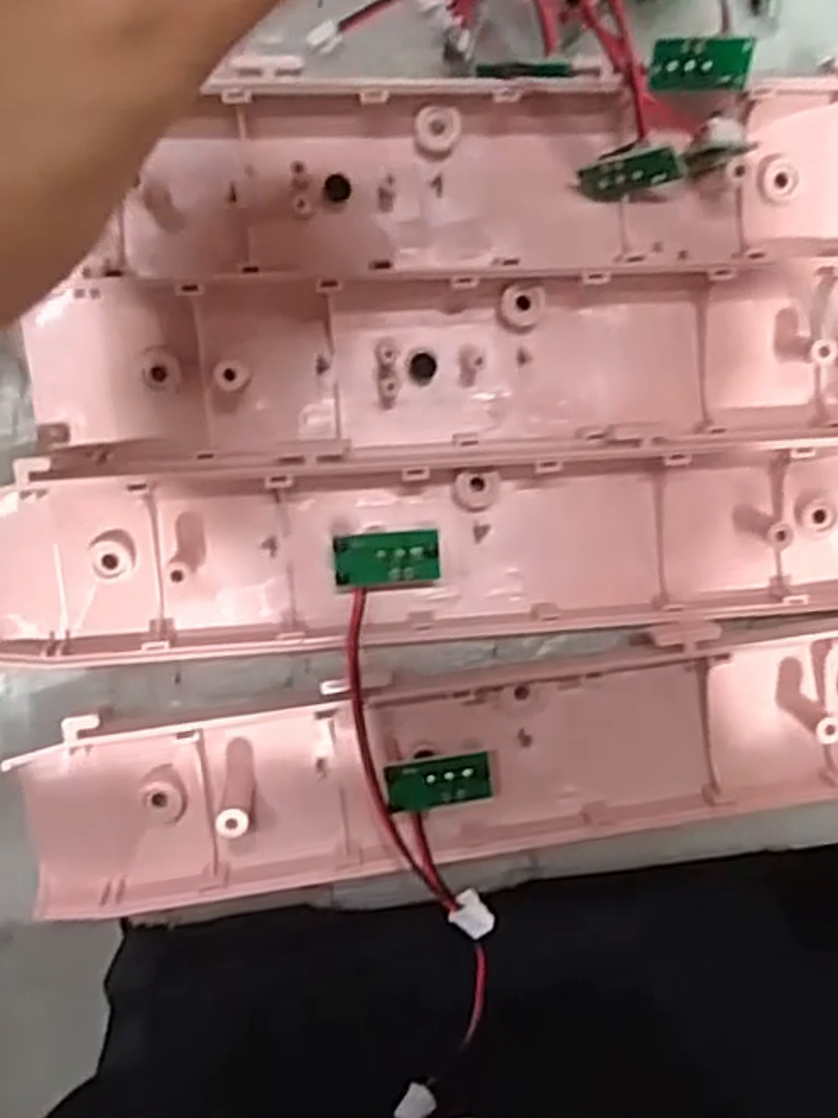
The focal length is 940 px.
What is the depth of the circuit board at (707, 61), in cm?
26.2
